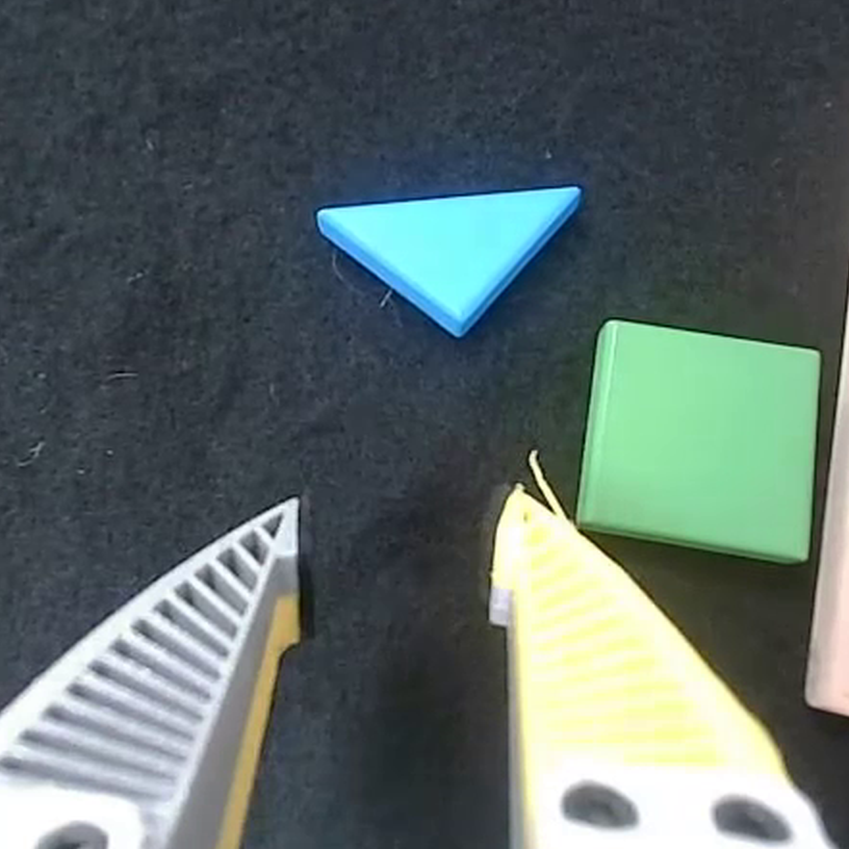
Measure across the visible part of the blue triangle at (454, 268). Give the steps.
Actual size: about 2.6 cm
Endpoints: (448, 198), (460, 336)
Apparent size = sqrt((460 - 448)^2 + (336 - 198)^2) = 139 px
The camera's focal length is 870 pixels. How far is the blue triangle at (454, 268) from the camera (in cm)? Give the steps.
Distance from the camera = focal length * actual size / apparent size = 870 * 2.6 / 139 = 16.3 cm
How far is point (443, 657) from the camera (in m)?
0.146
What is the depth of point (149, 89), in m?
0.178
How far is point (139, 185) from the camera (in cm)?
17.3
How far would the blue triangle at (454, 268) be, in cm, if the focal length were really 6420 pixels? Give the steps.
Distance from the camera = focal length * actual size / apparent size = 6420 * 2.6 / 139 = 120.1 cm
